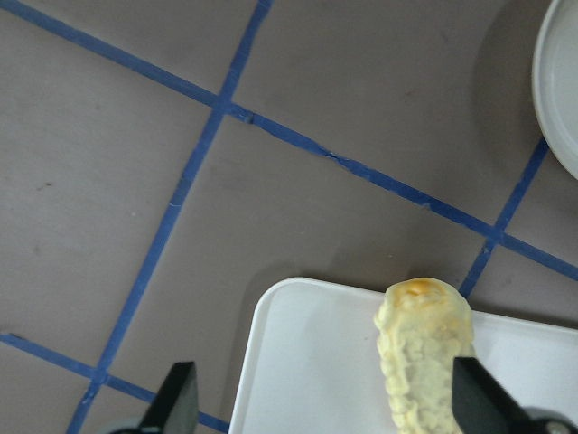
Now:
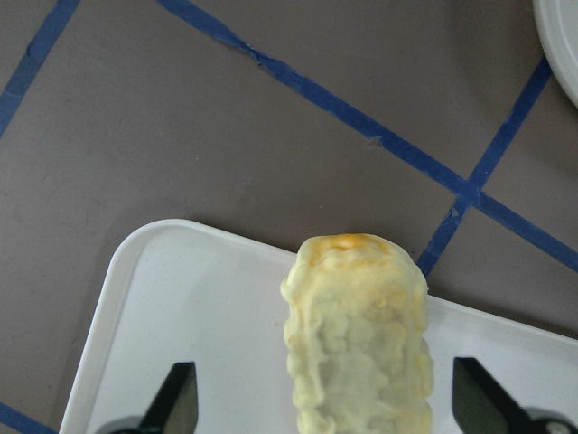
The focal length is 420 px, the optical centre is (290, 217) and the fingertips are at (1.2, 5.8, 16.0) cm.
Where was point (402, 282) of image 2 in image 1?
[456, 313]
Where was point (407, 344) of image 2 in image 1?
[461, 351]
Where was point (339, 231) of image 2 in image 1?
[404, 270]
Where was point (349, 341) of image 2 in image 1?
[423, 353]
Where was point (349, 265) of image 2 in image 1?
[420, 305]
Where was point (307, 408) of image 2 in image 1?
[398, 395]
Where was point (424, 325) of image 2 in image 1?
[471, 338]
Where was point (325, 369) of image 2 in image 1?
[409, 371]
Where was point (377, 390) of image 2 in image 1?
[443, 381]
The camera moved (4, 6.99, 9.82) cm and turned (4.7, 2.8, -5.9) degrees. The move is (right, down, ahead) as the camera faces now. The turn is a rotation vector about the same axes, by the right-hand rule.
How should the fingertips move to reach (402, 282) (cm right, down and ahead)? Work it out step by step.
Match in image 1: (456, 313)
Lens distortion: small
Corrected for the turn = (456, 313) rotated by (-4.7, -2.8, 5.9) degrees = (424, 364)
Disparity in y = 364 - 282 = 82 px
Pixels from centre = 364 - 217 = 147 px
Depth = (focal length · move down - pixels from centre · move ahead) / disparity = (420 · 6.99 - 147 · 9.82) / 82 = (2935.8 - 1443.54) / 82 = 1492.26 / 82 = 18.2 cm
Right of the camera = (x - centre x) · depth / focal length = (402 - 290) · 18.2 / 420 = 4.9 cm
Down from the camera = (y - centre y) · depth / focal length = (282 - 217) · 18.2 / 420 = 2.8 cm
Offset = (right, down, depth) - fingertips = (4.9, 2.8, 18.2) - (1.2, 5.8, 16.0) = (3.7, -3.0, 2.2) cm
Between the fingers? no
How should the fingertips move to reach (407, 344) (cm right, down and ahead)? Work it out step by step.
Match in image 1: (461, 351)
Lens distortion: small
Corrected for the turn = (461, 351) rotated by (-4.7, -2.8, 5.9) degrees = (426, 404)
Disparity in y = 404 - 344 = 60 px
Pixels from centre = 404 - 217 = 187 px
Depth = (focal length · move down - pixels from centre · move ahead) / disparity = (420 · 6.99 - 187 · 9.82) / 60 = (2935.8 - 1836.34) / 60 = 1099.46 / 60 = 18.3 cm
Right of the camera = (x - centre x) · depth / focal length = (407 - 290) · 18.3 / 420 = 5.1 cm
Down from the camera = (y - centre y) · depth / focal length = (344 - 217) · 18.3 / 420 = 5.5 cm
Offset = (right, down, depth) - fingertips = (5.1, 5.5, 18.3) - (1.2, 5.8, 16.0) = (3.9, -0.3, 2.3) cm
Between the fingers? no
